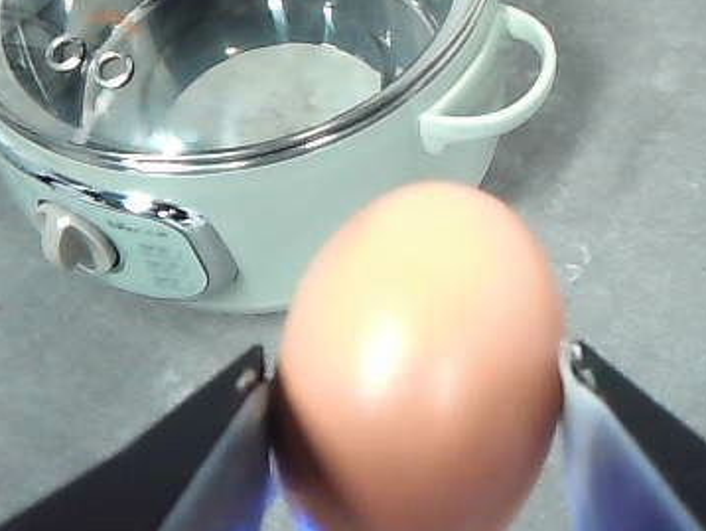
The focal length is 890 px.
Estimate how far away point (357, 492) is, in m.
0.109
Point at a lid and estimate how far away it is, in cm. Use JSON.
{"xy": [237, 30], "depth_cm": 51.6}
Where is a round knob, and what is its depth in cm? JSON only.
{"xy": [75, 243], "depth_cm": 36.9}
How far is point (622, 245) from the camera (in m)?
0.454
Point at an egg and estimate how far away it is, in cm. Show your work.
Location: (417, 372)
Edge pixels: (277, 380), (561, 388)
Apparent size = sqrt((561 - 277)**2 + (388 - 380)**2) = 284 px
Physical size ~ 3.8 cm
Depth = focal length * physical size / apparent size = 890 * 3.8 / 284 = 11.9 cm
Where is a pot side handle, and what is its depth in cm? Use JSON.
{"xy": [444, 129], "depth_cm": 35.3}
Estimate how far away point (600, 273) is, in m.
0.446
